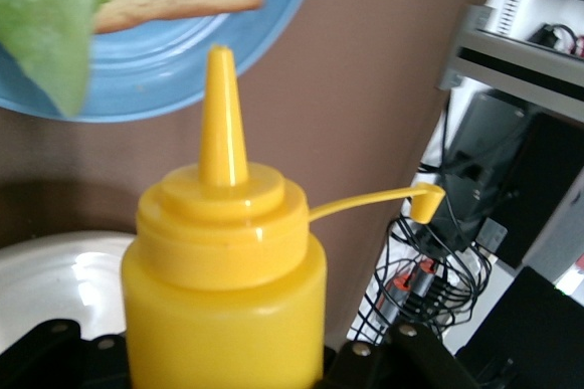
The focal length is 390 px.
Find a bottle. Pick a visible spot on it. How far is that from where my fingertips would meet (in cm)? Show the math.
Where the fingertips would meet: pixel (239, 309), depth ≈ 16.4 cm
Bottle: pixel (224, 299), depth ≈ 7.9 cm
Forward = object depth − fingertip depth = 7.9 − 16.4 = -8.5 cm
Right of the fingertips ≈ 0.3 cm
Down from the fingertips ≈ -3.3 cm
Straight-line distance = √(forward² + right² + down²) = √((-8.5)² + 0.3² + (-3.3)²) = 9.1 cm
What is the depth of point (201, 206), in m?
0.080
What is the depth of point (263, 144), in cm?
28.6
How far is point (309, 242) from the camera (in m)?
0.097
